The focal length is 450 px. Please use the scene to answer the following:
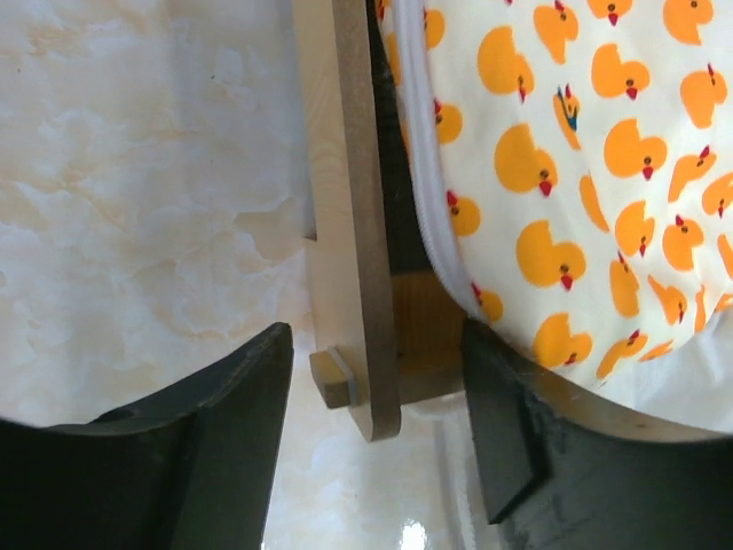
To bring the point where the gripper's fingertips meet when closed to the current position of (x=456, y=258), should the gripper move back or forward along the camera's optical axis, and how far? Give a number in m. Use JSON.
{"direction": "back", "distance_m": 0.028}

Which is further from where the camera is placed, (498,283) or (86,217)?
(86,217)

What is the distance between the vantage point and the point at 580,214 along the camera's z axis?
0.420ft

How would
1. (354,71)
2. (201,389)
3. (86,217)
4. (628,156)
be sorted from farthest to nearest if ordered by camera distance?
(86,217) → (628,156) → (354,71) → (201,389)

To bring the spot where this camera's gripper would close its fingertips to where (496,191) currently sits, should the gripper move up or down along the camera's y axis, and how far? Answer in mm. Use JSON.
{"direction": "up", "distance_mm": 42}

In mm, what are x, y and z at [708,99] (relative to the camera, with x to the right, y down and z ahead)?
(129, -68, 170)

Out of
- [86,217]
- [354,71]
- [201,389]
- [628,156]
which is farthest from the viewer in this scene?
[86,217]

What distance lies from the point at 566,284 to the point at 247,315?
154 millimetres

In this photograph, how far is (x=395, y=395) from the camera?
0.427 ft

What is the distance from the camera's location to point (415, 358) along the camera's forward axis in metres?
0.154

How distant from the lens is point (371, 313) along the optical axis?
12.4 cm

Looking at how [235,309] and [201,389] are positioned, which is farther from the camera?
[235,309]

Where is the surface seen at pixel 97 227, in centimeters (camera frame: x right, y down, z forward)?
(-12.4, -2.2, 20.0)

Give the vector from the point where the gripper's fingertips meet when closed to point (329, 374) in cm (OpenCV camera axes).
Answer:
(-1.5, 1.4, 0.2)

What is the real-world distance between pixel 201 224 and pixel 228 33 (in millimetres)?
89

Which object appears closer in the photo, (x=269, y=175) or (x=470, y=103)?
(x=470, y=103)

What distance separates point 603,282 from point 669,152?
7.4cm

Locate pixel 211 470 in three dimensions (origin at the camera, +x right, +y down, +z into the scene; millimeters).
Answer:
(-29, 36, 81)

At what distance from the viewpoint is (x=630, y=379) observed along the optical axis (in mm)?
299

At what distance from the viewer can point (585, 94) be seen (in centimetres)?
15.1

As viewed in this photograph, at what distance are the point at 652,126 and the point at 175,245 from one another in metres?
0.205

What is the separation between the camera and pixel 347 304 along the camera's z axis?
13.9cm

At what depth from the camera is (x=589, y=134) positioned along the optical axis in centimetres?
15.3

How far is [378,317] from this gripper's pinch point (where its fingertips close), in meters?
0.026

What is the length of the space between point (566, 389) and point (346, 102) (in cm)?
8.5

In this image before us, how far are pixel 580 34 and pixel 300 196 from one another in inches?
5.35

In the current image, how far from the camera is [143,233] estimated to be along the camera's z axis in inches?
8.09
